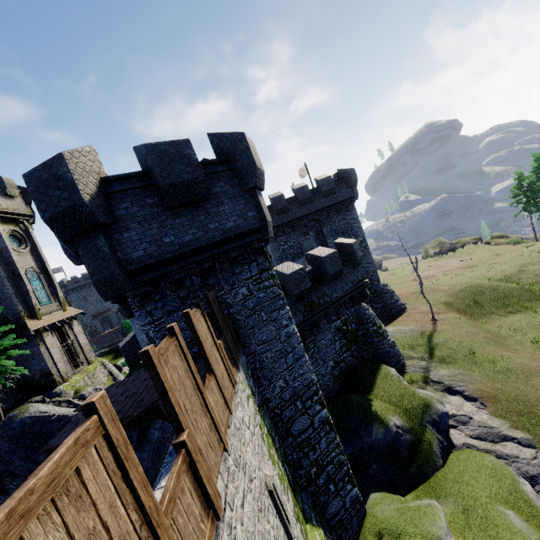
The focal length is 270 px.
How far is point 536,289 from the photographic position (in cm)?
2556

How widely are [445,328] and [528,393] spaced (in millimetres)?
8014

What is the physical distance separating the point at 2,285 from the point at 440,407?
34159 mm

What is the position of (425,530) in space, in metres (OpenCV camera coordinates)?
(5.20, 8.69, 9.02)

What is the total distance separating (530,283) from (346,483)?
31.0 meters

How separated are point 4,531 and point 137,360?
1350cm

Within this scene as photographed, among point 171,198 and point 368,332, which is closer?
point 171,198

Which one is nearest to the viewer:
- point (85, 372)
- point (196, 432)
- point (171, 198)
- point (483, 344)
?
point (196, 432)

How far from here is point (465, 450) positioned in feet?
42.8

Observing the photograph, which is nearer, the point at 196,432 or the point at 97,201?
the point at 196,432

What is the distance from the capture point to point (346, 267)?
62.3 feet

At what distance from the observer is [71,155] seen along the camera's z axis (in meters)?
6.56

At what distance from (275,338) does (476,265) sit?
47257 mm

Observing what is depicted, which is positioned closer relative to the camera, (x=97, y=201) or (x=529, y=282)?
(x=97, y=201)

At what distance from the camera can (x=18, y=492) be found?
142 cm

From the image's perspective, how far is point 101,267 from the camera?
7102 millimetres

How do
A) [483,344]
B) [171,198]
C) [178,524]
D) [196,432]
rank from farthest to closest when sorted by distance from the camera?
[483,344], [171,198], [196,432], [178,524]

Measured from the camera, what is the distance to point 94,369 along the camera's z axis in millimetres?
28766

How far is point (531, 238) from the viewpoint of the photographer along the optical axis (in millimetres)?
71688

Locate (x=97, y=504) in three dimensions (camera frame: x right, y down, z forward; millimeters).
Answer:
(-1168, 1584, 1827)

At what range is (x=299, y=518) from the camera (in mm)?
7879

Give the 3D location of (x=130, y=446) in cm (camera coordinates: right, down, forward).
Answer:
(-117, 148, 226)

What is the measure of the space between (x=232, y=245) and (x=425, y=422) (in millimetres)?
13680
